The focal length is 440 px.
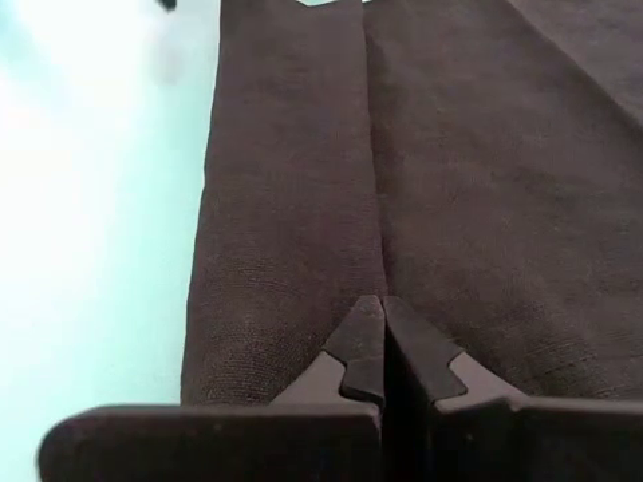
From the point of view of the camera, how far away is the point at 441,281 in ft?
0.446

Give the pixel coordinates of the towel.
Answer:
[464, 176]

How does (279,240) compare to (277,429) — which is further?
(279,240)

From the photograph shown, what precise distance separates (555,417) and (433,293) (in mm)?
101

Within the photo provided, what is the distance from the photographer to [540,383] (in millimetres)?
118

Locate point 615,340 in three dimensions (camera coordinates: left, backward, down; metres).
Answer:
(-0.088, -0.126, 0.030)

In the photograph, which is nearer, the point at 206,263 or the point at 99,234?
the point at 206,263

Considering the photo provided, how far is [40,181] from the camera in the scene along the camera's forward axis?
0.635 ft

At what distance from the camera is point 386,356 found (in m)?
0.082

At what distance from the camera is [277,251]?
0.411ft

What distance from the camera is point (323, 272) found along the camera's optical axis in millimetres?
121

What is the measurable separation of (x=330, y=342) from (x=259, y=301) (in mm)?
40

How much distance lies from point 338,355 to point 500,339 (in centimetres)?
7.4

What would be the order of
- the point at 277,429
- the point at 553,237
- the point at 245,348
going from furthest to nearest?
1. the point at 553,237
2. the point at 245,348
3. the point at 277,429

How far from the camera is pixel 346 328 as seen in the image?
8.5 centimetres

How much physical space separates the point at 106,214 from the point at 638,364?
0.192 meters

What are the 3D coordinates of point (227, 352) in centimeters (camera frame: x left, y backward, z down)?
(2.3, -10.6, 2.7)

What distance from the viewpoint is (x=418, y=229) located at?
149 mm
